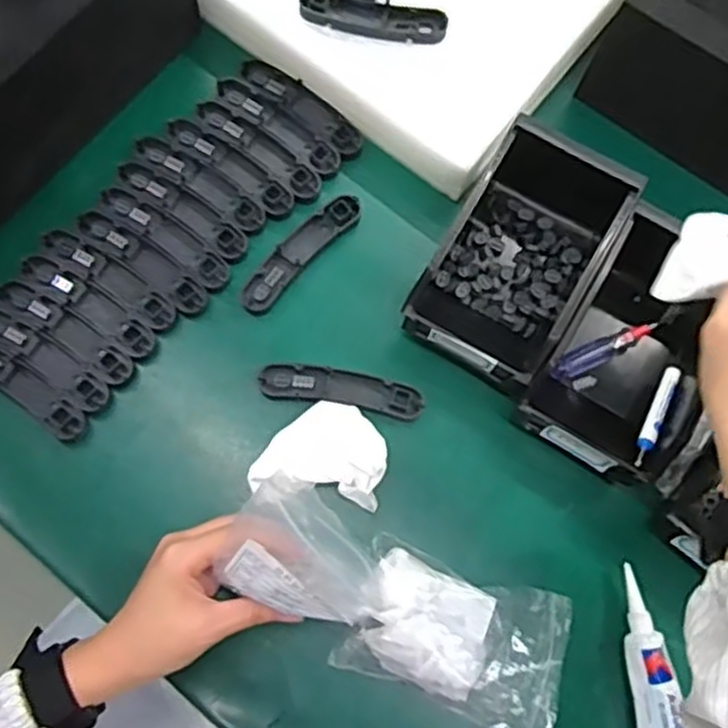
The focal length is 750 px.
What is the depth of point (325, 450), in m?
0.525
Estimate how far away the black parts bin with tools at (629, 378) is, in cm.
54.3
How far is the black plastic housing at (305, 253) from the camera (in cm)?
58.8
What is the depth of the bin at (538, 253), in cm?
55.5
